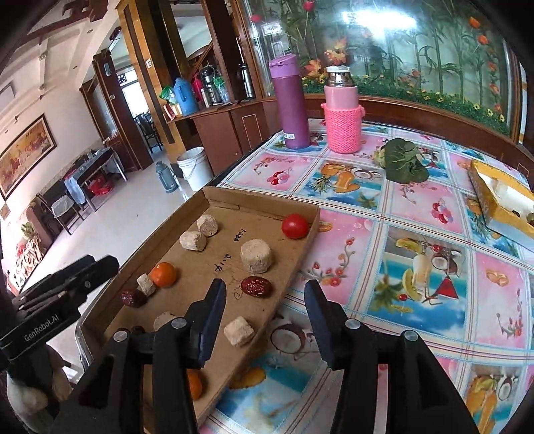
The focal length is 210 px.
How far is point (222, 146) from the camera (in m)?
1.556
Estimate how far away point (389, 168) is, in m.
0.295
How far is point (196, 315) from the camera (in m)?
0.083
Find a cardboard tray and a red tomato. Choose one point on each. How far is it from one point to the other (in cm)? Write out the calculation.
Cardboard tray: at (238, 211), depth ≈ 31.8 cm
Red tomato: at (295, 226), depth ≈ 24.3 cm
Difference across the image ≈ 8.2 cm
Depth difference = 31.8 − 24.3 = 7.5 cm
Straight-line distance = √(difference across the image² + depth difference²) = √(8.2² + 7.5²) = 11.1 cm
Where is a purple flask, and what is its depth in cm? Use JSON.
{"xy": [284, 68], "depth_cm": 31.9}
